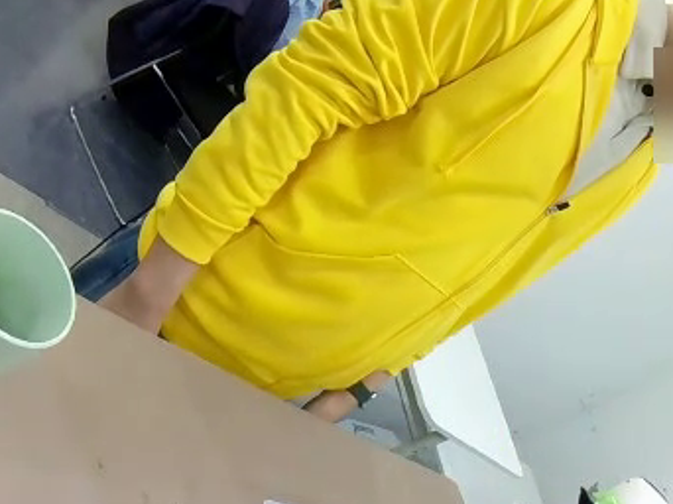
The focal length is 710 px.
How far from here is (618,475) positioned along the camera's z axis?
3.459m

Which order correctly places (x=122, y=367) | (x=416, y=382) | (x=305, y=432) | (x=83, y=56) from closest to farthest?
1. (x=122, y=367)
2. (x=305, y=432)
3. (x=416, y=382)
4. (x=83, y=56)

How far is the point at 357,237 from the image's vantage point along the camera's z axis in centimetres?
77.1

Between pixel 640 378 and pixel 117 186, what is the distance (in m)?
2.918

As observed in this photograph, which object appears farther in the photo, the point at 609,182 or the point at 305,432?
the point at 305,432

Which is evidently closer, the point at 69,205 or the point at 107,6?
the point at 69,205

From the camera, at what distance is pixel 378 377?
37.70 inches

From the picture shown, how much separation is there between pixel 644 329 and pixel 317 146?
3202 mm

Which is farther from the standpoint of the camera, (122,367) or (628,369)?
(628,369)

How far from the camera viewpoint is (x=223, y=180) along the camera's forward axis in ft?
2.393

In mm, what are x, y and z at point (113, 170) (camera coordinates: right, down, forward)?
(-820, -311, 2523)

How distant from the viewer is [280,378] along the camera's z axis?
2.958ft

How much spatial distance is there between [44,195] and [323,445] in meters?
1.564

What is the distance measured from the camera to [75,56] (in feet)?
8.800

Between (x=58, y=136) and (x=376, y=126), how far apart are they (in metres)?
1.887

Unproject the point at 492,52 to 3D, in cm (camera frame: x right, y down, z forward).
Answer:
(15.9, -20.6, 69.8)

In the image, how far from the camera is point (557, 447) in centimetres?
375.5

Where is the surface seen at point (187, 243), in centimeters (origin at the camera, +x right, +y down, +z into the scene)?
(-15.9, -1.1, 75.1)

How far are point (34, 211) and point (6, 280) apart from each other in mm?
1768

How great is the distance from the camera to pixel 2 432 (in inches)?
19.44

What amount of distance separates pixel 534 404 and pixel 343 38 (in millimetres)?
3467

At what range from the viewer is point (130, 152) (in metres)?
2.685

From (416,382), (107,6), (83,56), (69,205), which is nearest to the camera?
(416,382)
